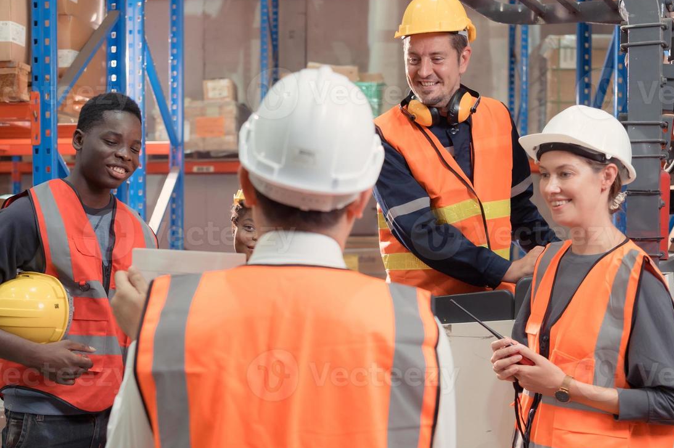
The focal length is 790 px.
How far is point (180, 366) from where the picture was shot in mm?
1286

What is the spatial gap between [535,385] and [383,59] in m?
7.20

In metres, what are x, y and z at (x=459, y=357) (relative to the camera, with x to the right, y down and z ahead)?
(0.45, 0.49, 2.92)

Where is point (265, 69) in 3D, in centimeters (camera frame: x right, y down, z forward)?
(-75, -161, 833)

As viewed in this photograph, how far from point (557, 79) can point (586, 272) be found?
573cm

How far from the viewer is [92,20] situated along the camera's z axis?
15.3ft

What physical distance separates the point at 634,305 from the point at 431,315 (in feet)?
3.31

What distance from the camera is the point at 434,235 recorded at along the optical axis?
121 inches

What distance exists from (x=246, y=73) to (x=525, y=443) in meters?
7.26

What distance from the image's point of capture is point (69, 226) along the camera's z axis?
2.54 m

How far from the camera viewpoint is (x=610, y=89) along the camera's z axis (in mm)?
7140

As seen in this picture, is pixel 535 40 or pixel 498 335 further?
pixel 535 40

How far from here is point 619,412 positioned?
6.92 ft

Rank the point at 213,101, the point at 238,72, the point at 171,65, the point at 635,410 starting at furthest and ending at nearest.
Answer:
1. the point at 238,72
2. the point at 213,101
3. the point at 171,65
4. the point at 635,410

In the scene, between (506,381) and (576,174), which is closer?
(576,174)

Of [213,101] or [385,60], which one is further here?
[385,60]

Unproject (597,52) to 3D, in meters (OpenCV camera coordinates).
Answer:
(2.38, -1.56, 7.39)

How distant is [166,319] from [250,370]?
0.53ft

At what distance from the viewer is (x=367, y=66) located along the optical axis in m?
9.01

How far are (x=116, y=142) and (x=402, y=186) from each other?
112cm

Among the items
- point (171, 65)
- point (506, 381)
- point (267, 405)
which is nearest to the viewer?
point (267, 405)

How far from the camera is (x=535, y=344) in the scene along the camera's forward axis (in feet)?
7.59

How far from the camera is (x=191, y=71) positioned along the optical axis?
9.08 m
